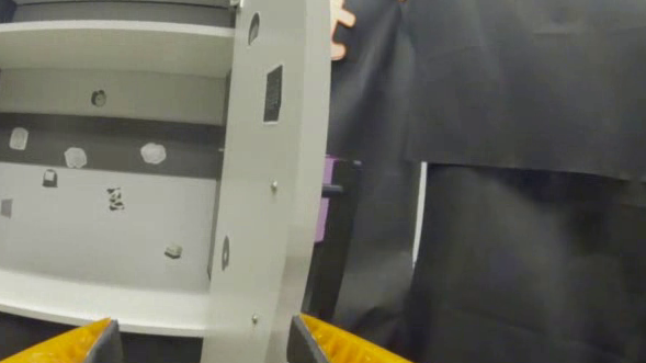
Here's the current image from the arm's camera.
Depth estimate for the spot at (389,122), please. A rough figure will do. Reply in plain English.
I'd estimate 43 in.
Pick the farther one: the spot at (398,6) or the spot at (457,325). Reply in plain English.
That would be the spot at (398,6).
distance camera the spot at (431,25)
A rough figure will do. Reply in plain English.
41 in, roughly.
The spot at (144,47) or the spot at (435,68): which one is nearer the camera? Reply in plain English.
The spot at (144,47).
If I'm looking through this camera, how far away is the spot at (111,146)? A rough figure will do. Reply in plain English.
The depth is 23 in.
